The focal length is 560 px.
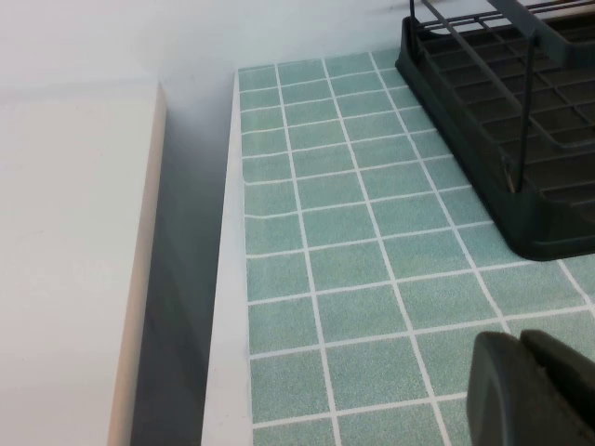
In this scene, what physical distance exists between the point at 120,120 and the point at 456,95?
1.062ft

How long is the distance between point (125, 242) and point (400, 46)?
35.9cm

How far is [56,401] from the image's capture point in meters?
0.313

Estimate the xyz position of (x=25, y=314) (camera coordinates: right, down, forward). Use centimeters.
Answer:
(-17.7, 5.6, 36.9)

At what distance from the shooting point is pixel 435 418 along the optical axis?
0.271m

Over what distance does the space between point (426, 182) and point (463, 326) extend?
0.136 m

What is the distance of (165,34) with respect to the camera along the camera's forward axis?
0.581m

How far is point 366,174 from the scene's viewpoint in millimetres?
431

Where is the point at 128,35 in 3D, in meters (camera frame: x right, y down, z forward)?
(-0.174, -0.196, 0.581)

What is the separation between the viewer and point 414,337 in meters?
0.308

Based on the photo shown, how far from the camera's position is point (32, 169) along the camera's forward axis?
508 millimetres

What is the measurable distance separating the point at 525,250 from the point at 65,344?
0.928ft

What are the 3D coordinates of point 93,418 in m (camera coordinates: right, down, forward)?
(-0.109, 0.101, 0.302)

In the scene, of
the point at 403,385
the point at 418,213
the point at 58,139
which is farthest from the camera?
the point at 58,139

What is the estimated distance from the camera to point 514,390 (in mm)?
88

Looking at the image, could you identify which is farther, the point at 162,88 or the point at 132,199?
the point at 162,88

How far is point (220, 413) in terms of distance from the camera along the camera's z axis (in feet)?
0.936

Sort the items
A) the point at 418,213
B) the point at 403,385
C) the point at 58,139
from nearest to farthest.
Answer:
the point at 403,385
the point at 418,213
the point at 58,139

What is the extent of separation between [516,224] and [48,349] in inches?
11.47

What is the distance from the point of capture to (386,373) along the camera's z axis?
29.2cm

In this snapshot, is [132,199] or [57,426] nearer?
[57,426]

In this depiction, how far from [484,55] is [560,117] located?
128mm

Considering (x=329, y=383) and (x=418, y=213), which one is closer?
(x=329, y=383)
